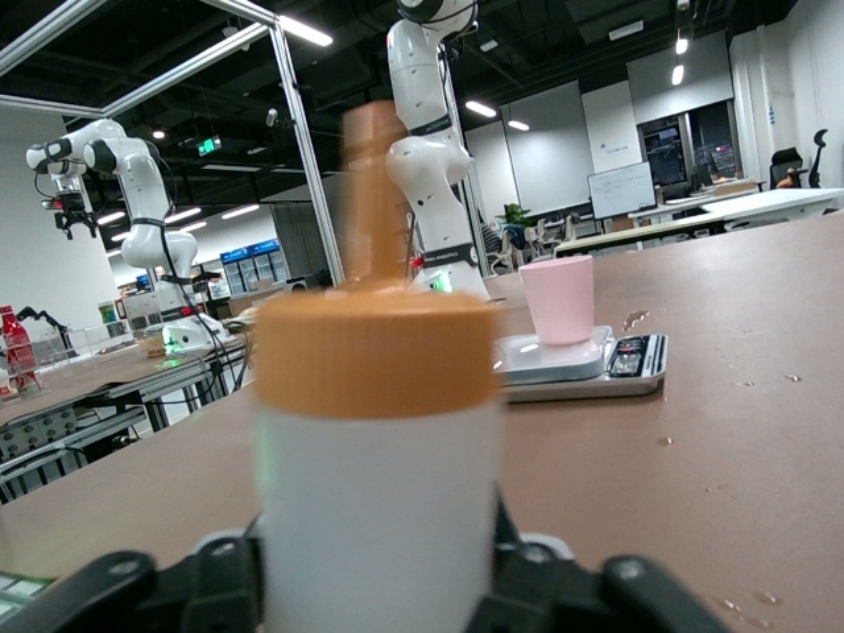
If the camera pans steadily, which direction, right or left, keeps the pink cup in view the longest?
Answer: right
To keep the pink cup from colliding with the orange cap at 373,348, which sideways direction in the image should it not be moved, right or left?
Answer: left
